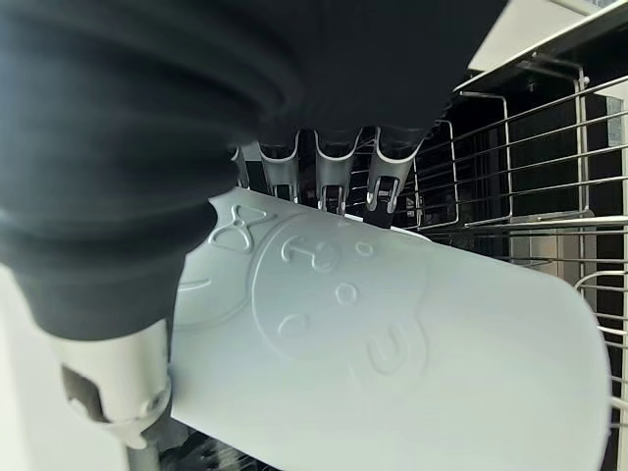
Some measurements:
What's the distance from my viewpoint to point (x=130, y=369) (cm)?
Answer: about 7.2 centimetres
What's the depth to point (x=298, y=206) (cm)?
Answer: about 12.1 centimetres
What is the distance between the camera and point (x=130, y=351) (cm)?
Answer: about 6.9 centimetres
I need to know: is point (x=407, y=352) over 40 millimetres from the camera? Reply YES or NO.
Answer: YES
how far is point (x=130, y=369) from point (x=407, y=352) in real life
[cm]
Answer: about 7.9 centimetres
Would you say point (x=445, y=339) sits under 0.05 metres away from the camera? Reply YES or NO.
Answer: NO
